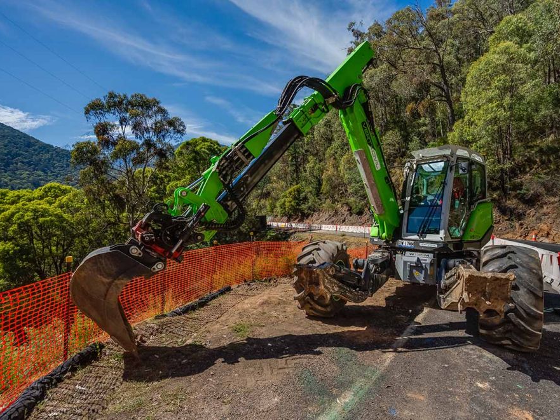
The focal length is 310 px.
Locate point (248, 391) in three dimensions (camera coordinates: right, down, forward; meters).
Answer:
(-0.34, 2.00, 3.41)

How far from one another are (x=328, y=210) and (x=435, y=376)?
121 feet

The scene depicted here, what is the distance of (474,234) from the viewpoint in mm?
5443

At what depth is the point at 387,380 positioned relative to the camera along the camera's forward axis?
3.52 meters

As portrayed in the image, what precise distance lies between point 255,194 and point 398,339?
152 ft

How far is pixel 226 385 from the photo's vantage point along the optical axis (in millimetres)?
3541

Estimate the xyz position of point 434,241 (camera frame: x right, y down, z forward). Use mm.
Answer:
(2578, 520, 5007)

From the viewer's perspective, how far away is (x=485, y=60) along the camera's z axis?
18.5 m

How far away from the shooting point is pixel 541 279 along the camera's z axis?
3.82 m

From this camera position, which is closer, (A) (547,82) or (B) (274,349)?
(B) (274,349)

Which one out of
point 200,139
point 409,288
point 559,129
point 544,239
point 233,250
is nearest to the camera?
point 409,288

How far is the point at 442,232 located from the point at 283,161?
50.9 meters

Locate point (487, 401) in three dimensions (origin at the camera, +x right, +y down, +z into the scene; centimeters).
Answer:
(215, 198, 308)

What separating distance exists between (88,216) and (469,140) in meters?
27.2

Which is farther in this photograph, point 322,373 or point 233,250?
point 233,250

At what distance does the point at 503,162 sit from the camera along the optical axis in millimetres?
20890

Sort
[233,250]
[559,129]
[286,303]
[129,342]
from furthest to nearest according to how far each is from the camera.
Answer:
[559,129], [233,250], [286,303], [129,342]

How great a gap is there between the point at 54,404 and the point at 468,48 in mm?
42585

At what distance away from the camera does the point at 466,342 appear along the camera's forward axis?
444 centimetres

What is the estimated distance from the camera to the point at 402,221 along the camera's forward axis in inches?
227

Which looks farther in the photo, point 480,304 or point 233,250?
point 233,250

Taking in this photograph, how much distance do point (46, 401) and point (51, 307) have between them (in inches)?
67.0

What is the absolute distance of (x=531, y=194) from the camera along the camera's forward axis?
61.0ft
